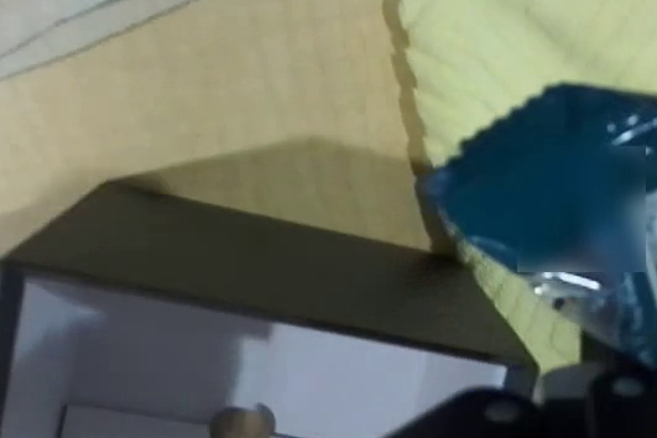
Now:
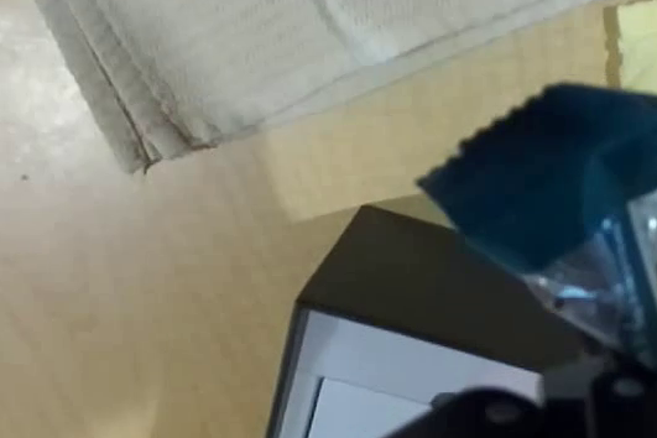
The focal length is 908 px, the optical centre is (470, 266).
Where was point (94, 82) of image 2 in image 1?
out of view
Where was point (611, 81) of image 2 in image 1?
[391, 21]
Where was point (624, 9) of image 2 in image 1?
out of view
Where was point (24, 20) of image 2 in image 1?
out of view
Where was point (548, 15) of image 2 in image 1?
out of view
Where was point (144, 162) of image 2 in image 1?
out of view
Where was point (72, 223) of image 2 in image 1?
out of view
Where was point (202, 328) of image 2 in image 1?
out of view
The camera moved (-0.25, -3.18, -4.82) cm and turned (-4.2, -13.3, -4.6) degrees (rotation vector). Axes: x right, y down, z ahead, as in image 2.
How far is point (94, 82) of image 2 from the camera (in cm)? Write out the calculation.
Same point in image 1: out of view, so can't triangulate
Depth by eye ≈ 33.8 cm
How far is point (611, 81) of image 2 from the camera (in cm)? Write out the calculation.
Same point in image 1: (391, 21)
Lens distortion: small
With the camera's turn undone = (391, 21) rotated by (4.2, 13.3, 4.6) degrees = (627, -52)
Disparity in y = -52 - 81 = -133 px
Pixels from centre = -52 - 266 = -318 px
Depth = (focal length × move down - pixels from centre × move ahead) / disparity = (908 × (-3.18) - (-318) × (-4.82)) / (-133) = (-2887.44 - 1532.76) / (-133) = -4420.2 / (-133) = 33.2 cm
